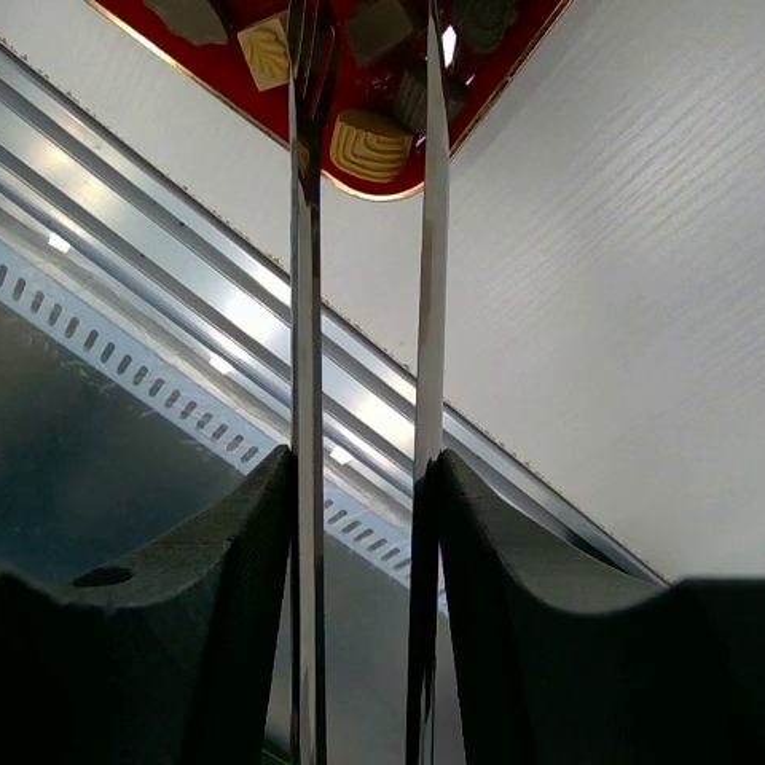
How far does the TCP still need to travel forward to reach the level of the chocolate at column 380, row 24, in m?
0.147 m
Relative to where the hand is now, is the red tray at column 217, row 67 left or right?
left
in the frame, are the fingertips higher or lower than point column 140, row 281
lower
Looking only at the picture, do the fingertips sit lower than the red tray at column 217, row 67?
yes
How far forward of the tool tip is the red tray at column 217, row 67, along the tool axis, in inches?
6.1 in
